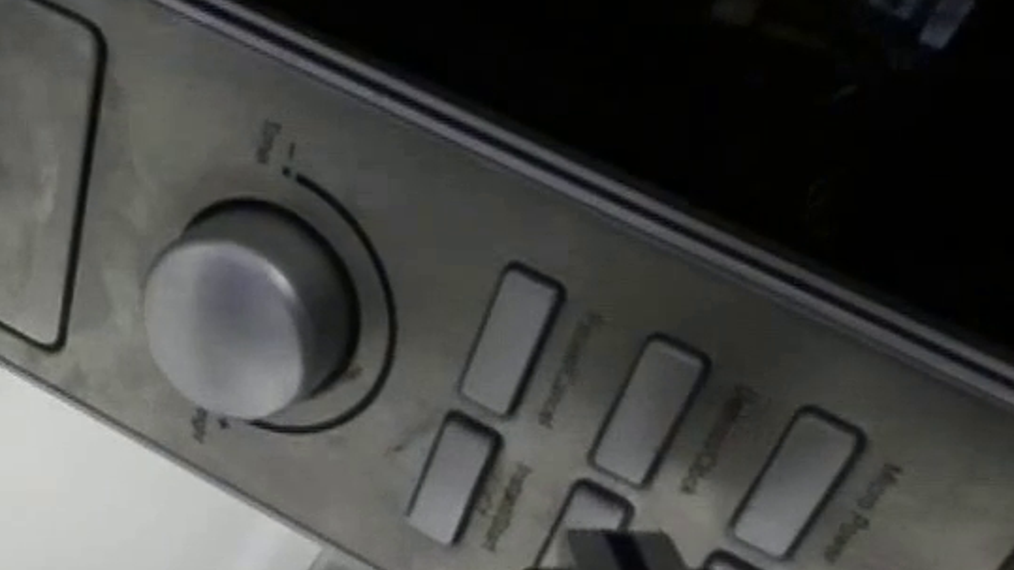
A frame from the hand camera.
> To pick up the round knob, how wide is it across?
31 millimetres
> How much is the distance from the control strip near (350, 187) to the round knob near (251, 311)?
22 millimetres
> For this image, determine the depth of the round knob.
192 millimetres
